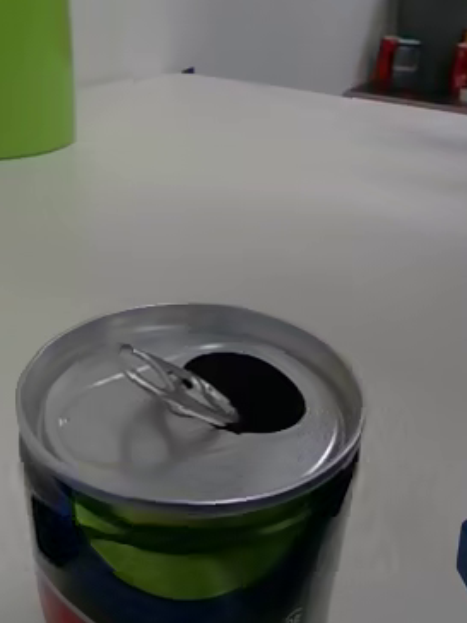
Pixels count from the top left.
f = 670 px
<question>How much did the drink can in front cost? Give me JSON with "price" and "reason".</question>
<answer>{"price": null, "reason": "can't tell from the photo, no price is visible"}</answer>
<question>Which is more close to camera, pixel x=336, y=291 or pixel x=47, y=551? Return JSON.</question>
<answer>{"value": "pixel x=47, y=551"}</answer>
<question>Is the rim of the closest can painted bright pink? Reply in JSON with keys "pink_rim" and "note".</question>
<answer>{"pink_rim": false, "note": "the rim is bare silver metal, not pink"}</answer>
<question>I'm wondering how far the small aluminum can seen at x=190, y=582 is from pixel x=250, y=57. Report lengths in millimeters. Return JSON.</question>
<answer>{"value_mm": 1105}</answer>
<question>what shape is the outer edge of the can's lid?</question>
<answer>round, a circle</answer>
